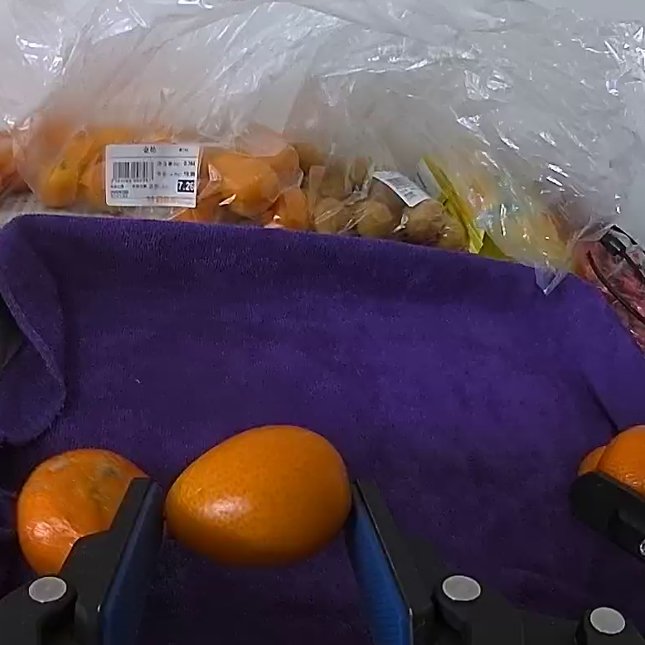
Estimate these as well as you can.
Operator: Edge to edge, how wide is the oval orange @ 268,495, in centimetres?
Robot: Approximately 4 cm
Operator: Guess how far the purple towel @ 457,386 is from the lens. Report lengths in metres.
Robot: Approximately 0.23 m
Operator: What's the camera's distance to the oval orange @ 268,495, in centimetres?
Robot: Approximately 10 cm
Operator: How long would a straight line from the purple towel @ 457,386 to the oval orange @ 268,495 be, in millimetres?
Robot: Approximately 164 mm
